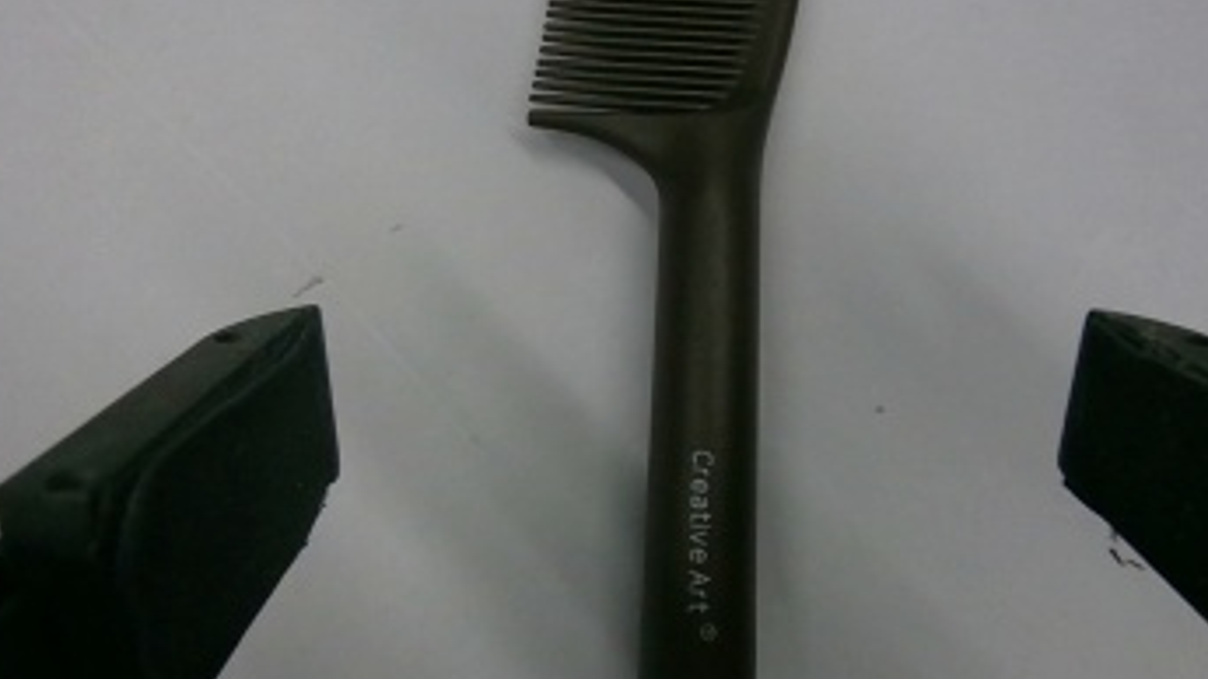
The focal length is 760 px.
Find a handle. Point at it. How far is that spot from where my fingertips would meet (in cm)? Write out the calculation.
Where the fingertips would meet: at (692, 330), depth ≈ 11.2 cm
Handle: at (702, 435), depth ≈ 12.6 cm
Ahead = object depth - fingertip depth = 12.6 - 11.2 = 1.4 cm
Right of the fingertips ≈ 0.3 cm
Down from the fingertips ≈ 1.8 cm
Distance = sqrt(ahead^2 + right^2 + down^2) = sqrt(1.4^2 + 0.3^2 + 1.8^2) = 2.3 cm
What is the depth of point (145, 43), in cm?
14.9
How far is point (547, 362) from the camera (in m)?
0.14
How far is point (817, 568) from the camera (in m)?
0.14
